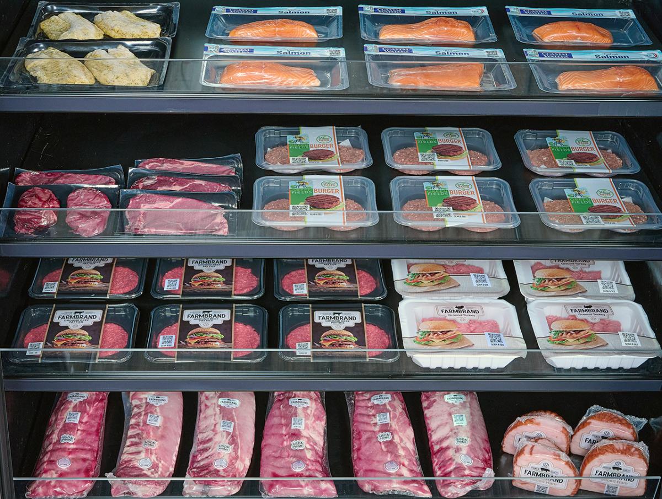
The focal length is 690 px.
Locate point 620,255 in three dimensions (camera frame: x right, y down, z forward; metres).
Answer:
(0.91, 0.02, 2.18)

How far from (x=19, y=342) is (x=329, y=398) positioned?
114 cm

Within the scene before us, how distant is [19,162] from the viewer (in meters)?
2.40

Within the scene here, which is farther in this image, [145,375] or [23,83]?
[145,375]

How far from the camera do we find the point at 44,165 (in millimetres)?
2434

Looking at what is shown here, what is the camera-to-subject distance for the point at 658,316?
8.10 feet

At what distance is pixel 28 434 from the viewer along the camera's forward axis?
8.16 ft

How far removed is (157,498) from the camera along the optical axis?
2297 millimetres

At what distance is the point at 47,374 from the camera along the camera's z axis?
2219 millimetres

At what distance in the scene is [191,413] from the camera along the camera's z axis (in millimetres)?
2619

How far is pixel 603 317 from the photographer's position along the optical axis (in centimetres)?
248

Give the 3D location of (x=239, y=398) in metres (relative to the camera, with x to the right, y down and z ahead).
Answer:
(-0.34, 0.56, 2.57)

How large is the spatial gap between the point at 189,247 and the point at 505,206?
1.08m

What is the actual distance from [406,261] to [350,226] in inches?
20.4

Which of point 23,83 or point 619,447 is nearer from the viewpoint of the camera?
point 23,83

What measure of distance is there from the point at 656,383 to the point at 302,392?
4.05 feet

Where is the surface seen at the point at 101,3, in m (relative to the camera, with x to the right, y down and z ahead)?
(-0.77, -0.82, 2.30)

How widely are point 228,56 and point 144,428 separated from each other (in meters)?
1.32

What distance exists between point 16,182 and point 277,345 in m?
1.03

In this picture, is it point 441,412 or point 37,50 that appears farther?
point 441,412

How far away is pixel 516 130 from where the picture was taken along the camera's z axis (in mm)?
2660
